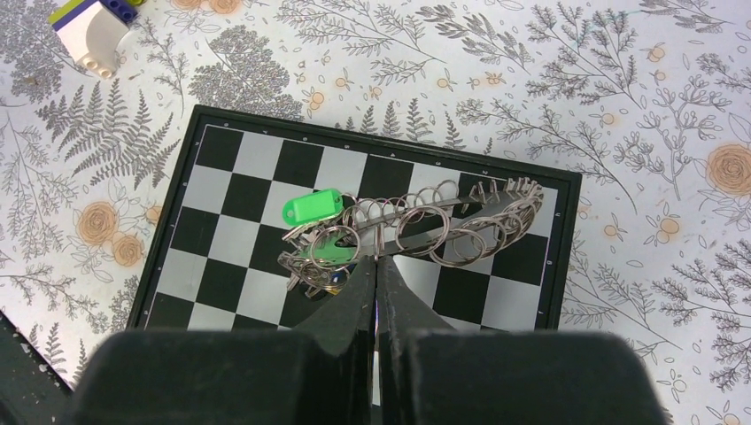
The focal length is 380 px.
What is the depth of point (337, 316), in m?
0.087
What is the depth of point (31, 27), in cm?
38.7
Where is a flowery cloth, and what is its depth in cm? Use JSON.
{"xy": [572, 84], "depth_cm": 31.1}
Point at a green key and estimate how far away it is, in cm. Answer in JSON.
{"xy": [319, 205], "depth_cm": 28.6}
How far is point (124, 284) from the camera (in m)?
0.330
